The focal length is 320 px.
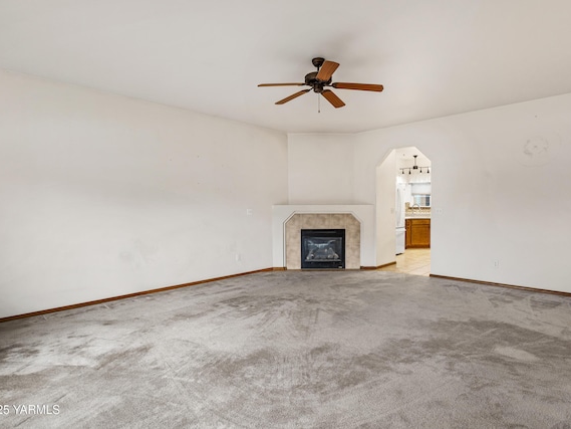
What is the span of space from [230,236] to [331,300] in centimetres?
220

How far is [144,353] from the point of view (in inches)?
106

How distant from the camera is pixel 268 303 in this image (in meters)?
3.96

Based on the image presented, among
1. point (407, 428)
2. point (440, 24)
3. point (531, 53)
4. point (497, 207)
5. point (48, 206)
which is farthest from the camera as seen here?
point (497, 207)

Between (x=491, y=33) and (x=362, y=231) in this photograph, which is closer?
(x=491, y=33)

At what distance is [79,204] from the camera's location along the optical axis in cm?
396

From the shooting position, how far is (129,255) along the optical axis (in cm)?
438

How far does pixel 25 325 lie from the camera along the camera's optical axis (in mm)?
3370

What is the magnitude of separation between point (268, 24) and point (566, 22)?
2.34 m

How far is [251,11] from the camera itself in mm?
2377

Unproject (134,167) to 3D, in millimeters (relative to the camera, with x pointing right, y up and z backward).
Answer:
(-2040, 642, -4410)

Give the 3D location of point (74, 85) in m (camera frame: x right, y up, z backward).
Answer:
(-2.51, 1.53, -3.88)

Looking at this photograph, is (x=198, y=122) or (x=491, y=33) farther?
(x=198, y=122)

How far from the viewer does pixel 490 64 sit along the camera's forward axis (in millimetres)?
3211

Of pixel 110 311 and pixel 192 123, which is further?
pixel 192 123

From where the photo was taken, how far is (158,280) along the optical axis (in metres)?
4.65

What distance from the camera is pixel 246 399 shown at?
79.1 inches

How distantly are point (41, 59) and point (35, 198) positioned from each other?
1.46 metres

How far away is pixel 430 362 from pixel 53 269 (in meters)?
4.05

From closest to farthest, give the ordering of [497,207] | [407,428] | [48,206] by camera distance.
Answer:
1. [407,428]
2. [48,206]
3. [497,207]

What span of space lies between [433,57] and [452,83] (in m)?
0.84

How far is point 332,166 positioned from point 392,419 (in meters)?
5.05

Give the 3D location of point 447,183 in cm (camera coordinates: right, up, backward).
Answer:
(266, 51, -520)
